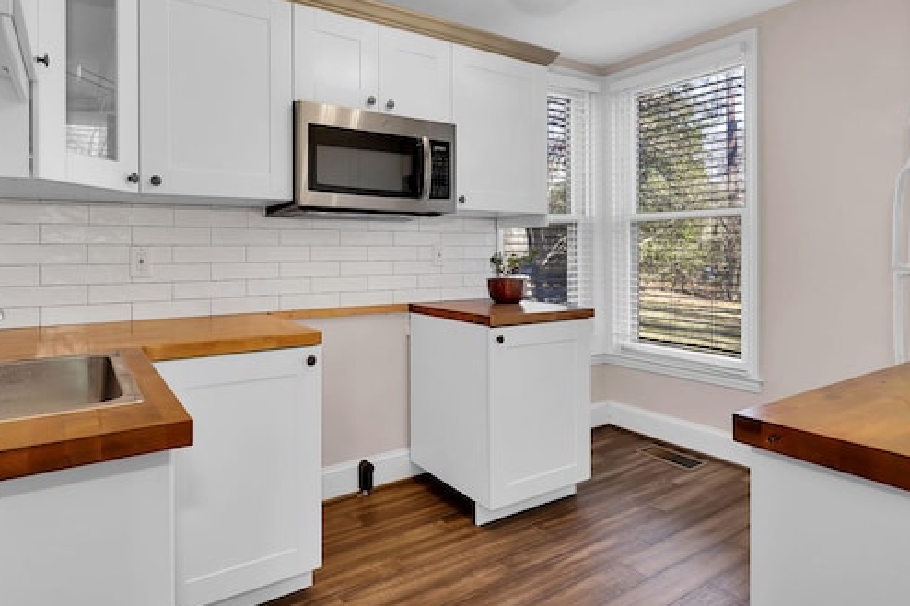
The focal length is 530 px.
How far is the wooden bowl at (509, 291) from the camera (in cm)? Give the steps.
Endpoints: (487, 290), (526, 290)
Actual span ≈ 19.3 cm
Apparent span = 526 - 487 = 39 px
Distance from the camera = focal length * actual span / apparent span = 530 * 19.3 / 39 = 262.3 cm
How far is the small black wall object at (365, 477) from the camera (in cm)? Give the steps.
Endpoints: (365, 459), (365, 494)
Actual span ≈ 16.9 cm
Apparent span = 494 - 459 = 35 px
Distance from the camera = focal length * actual span / apparent span = 530 * 16.9 / 35 = 255.9 cm
